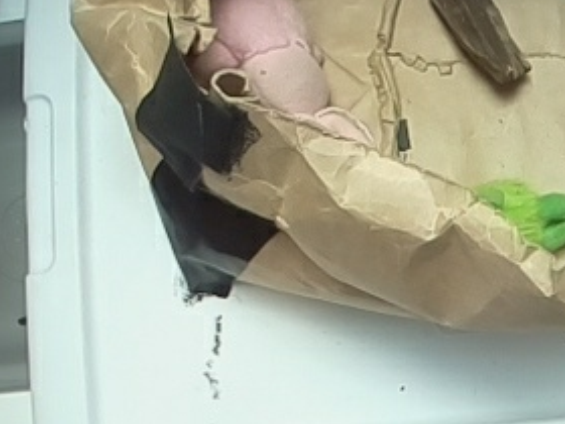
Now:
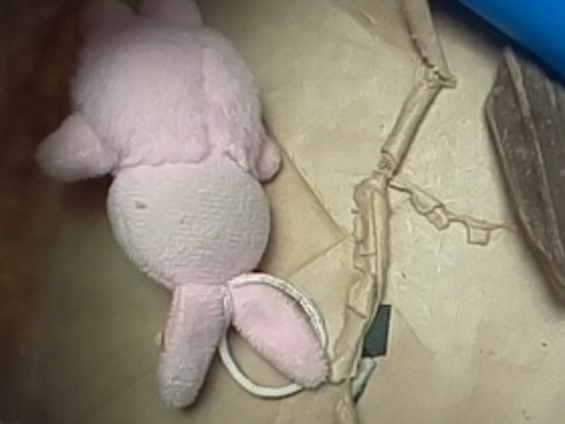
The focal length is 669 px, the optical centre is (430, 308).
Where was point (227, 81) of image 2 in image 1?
[288, 7]
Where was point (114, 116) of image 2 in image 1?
[236, 31]
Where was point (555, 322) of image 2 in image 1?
[503, 106]
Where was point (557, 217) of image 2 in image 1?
[485, 34]
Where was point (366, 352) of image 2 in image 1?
[399, 147]
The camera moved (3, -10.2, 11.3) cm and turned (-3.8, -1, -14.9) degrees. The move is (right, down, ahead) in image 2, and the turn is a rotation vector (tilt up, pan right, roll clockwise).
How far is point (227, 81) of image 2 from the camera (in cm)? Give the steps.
In image 1: (288, 7)
Lens distortion: small
Corrected for the turn = (288, 7) rotated by (3.8, 1, 14.9) degrees = (386, -73)
Shift in x = 386 - 227 = 159 px
Pixels from centre = 386 - 430 = -44 px
Depth = (focal length * move right - pixels from centre * move ahead) / shift = (669 * 3 - (-44) * 11.3) / 159 = (2007 - (-497.2)) / 159 = 2504.2 / 159 = 15.7 cm
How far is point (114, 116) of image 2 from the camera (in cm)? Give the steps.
In image 1: (236, 31)
Lens distortion: too large to triangulate
Depth by eye ~ 14.6 cm
